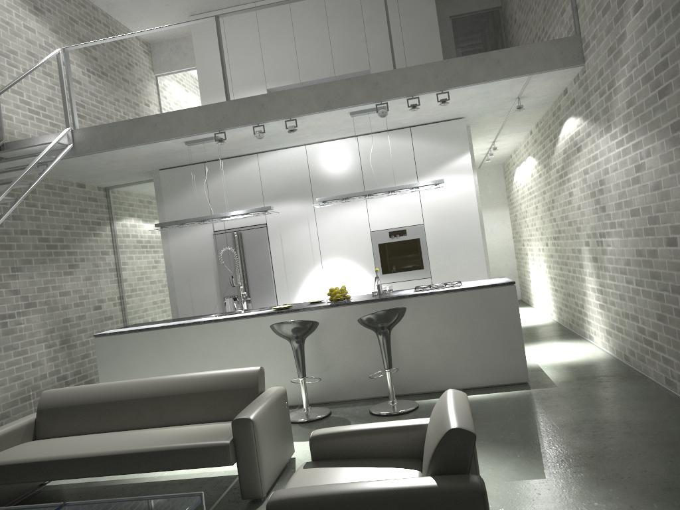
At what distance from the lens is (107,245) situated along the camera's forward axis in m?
8.83

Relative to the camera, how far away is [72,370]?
24.9 feet

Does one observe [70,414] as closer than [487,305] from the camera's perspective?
Yes

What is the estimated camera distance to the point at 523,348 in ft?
18.3

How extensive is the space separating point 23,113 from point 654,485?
301 inches

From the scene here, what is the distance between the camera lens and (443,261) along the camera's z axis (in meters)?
7.57

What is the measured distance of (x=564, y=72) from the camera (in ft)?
19.9

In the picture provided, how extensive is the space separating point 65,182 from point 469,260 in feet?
18.1

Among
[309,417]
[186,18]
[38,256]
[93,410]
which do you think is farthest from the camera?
[186,18]

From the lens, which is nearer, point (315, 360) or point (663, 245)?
point (663, 245)

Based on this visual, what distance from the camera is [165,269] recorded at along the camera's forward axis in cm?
817

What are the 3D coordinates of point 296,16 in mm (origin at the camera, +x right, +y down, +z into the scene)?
(-738, -4052, 9997)

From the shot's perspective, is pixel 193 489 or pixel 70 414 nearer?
pixel 193 489

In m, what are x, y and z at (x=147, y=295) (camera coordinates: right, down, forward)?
(-2.92, 0.62, 8.92)

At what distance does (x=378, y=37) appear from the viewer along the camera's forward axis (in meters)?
9.78

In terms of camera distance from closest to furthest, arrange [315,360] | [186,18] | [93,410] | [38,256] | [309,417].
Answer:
1. [93,410]
2. [309,417]
3. [315,360]
4. [38,256]
5. [186,18]

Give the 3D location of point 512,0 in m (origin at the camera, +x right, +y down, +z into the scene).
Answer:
(2.68, -3.93, 9.11)

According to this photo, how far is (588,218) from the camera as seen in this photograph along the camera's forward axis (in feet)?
21.4

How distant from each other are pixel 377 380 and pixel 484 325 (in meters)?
1.17

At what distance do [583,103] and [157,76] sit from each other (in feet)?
26.9

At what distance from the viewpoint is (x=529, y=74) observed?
5.93 m

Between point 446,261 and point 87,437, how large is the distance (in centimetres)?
478

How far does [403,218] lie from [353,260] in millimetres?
855
